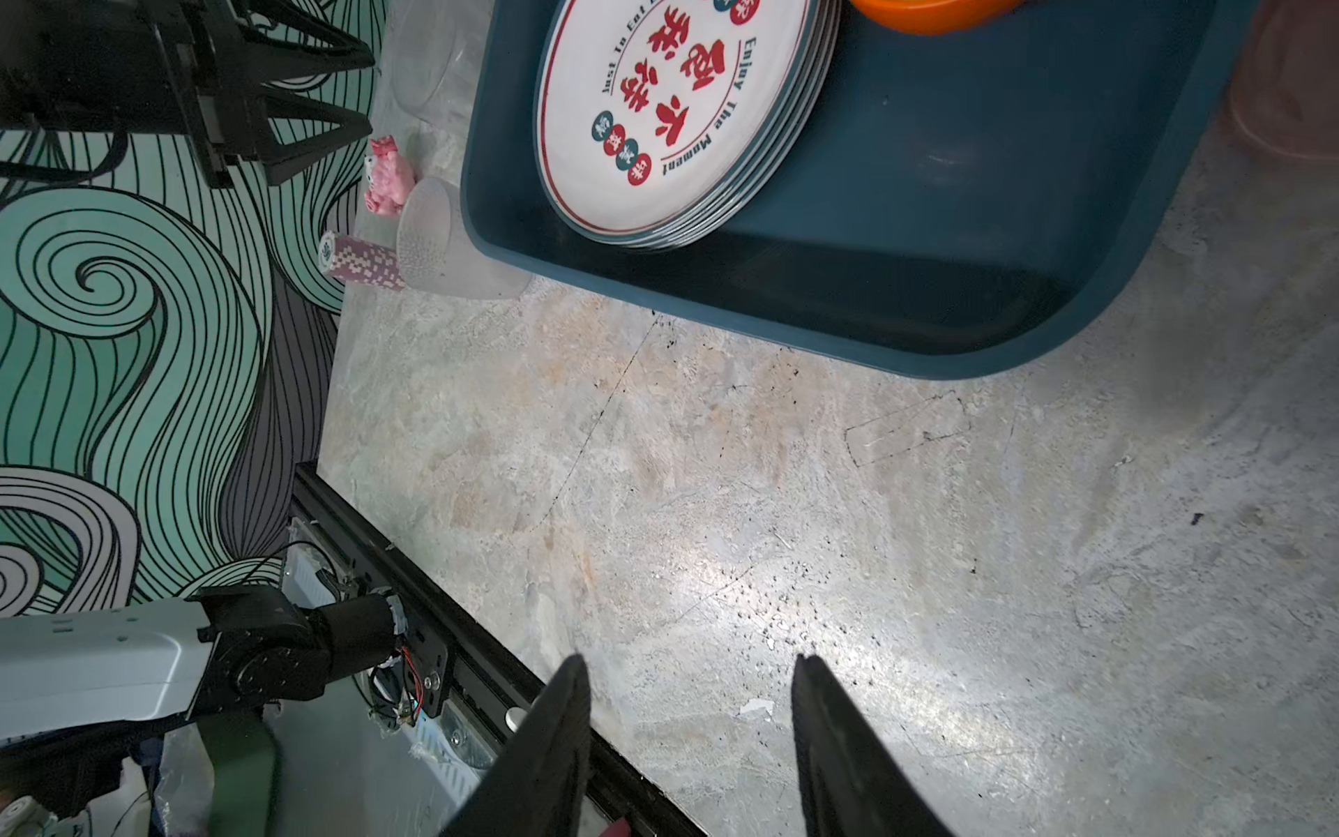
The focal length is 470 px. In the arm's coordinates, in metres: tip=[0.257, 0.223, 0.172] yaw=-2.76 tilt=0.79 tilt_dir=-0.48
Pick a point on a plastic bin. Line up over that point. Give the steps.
Plastic bin: pixel (946, 231)
Spot straight below the gripper: (682, 681)
Error right in the picture: about 0.043 m
Error up in the picture: about 0.139 m
Picture right, in the arm's axes = (cos(yaw), sin(yaw)) = (cos(-2.76), sin(-2.76)) = (-0.928, -0.372)
Picture up, in the arm's axes = (-sin(yaw), cos(yaw)) = (0.372, -0.928)
Move = error right * picture right + error up * picture up = 0.043 * (-0.928, -0.372) + 0.139 * (0.372, -0.928) = (0.012, -0.145) m
New position = tip + move = (0.257, 0.223) + (0.012, -0.145) = (0.269, 0.078) m
Length of the move = sqrt(0.012^2 + (-0.145)^2) = 0.145 m
Lined up already (within 0.02 m)? 0.145 >= 0.02, so no
